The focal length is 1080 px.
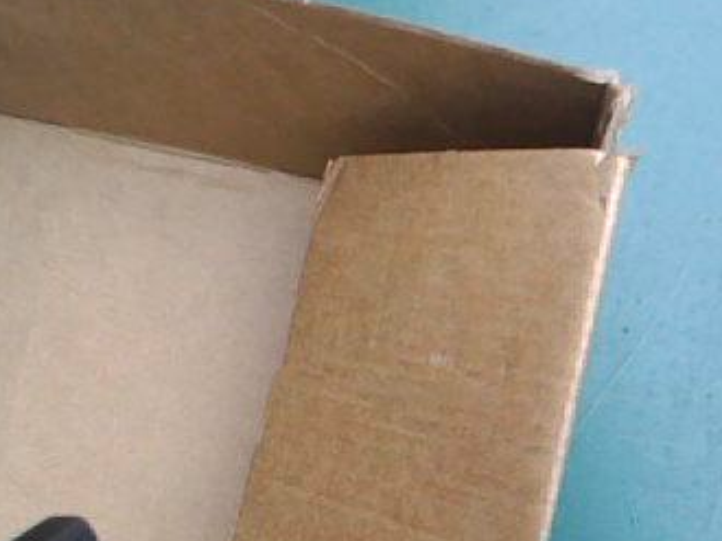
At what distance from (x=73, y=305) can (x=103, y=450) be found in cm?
4.6

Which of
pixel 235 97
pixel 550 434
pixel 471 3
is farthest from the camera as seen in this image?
pixel 471 3

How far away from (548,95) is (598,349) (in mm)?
116

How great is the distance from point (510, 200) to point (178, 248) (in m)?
0.15

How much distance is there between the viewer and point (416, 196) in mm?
239

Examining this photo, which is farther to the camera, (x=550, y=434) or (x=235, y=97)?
(x=235, y=97)

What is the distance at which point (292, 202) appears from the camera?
13.36 inches

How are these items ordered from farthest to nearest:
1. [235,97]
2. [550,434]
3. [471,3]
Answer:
[471,3] → [235,97] → [550,434]

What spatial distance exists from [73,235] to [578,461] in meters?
0.17

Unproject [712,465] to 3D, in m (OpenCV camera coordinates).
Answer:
(0.104, 0.058, 0.314)

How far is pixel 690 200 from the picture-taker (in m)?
0.33

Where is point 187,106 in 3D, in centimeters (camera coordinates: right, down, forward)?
(-4.7, -4.4, 30.1)

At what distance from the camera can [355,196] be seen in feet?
0.85

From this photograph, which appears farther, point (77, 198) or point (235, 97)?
point (77, 198)

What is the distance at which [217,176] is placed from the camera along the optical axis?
34.1 cm

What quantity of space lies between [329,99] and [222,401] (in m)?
0.11

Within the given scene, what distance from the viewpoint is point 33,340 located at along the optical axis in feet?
1.12

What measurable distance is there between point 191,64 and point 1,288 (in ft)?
0.38

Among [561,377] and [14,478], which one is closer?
[561,377]

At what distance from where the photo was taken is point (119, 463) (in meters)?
0.33

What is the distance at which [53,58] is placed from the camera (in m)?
0.29

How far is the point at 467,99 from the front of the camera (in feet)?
0.80

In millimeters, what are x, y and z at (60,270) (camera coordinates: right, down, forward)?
(-92, 0, 344)
